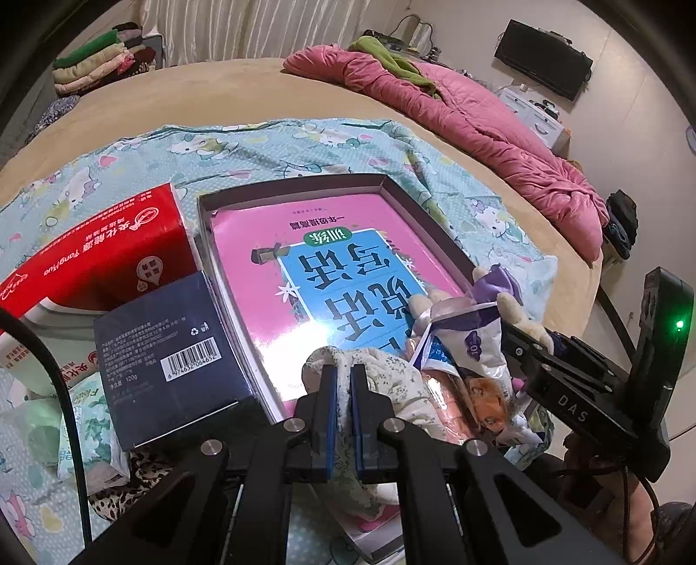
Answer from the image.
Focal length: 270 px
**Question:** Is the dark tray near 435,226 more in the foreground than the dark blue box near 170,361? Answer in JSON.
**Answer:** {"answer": false}

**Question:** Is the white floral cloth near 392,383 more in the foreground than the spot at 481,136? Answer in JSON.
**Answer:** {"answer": true}

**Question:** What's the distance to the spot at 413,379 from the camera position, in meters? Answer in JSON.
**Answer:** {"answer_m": 0.141}

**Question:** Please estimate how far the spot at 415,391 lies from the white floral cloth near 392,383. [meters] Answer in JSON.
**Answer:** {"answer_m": 0.014}

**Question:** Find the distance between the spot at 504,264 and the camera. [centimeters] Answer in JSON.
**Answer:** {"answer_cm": 31.4}

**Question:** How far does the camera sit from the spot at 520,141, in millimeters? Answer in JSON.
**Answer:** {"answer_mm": 571}

